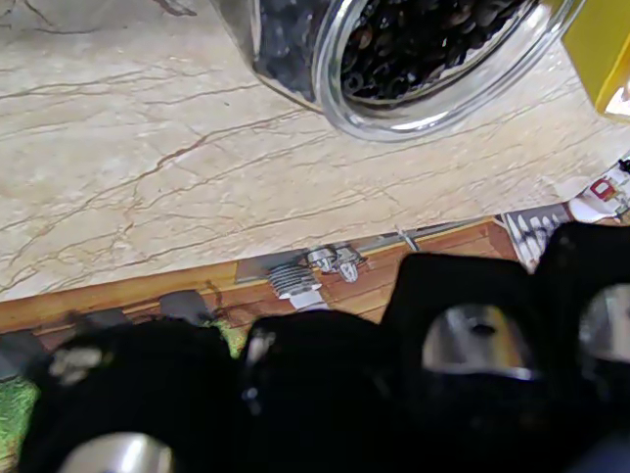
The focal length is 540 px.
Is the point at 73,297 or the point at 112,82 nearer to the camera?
the point at 112,82

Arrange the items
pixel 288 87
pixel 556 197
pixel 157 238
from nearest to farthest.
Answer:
1. pixel 288 87
2. pixel 157 238
3. pixel 556 197

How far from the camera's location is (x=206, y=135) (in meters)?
0.368

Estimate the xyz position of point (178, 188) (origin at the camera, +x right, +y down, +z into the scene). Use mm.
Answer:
(-95, -34, 402)

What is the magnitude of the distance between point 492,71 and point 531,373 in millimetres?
145

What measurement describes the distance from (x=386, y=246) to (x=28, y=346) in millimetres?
457

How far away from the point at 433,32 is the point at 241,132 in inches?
8.26

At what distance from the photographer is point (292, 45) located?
0.157 metres

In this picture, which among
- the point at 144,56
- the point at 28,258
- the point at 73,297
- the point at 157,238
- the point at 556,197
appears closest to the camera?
the point at 144,56

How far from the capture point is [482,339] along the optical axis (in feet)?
0.268

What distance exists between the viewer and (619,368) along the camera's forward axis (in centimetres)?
7.7

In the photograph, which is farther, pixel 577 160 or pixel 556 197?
pixel 556 197

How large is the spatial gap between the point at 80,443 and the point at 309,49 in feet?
0.352

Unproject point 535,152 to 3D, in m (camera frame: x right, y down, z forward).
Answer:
(0.277, -0.106, 0.641)

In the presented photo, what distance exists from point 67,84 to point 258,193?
186 millimetres

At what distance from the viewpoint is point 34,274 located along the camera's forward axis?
1.374 ft

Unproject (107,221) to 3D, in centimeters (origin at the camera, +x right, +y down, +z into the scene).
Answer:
(-14.4, -1.0, 40.3)

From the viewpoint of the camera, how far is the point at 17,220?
1.186 ft

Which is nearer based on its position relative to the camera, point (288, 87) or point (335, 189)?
point (288, 87)

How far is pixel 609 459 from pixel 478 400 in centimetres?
2.1

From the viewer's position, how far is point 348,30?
13.4 centimetres

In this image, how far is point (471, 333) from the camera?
0.271 feet

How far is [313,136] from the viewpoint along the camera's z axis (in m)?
0.417
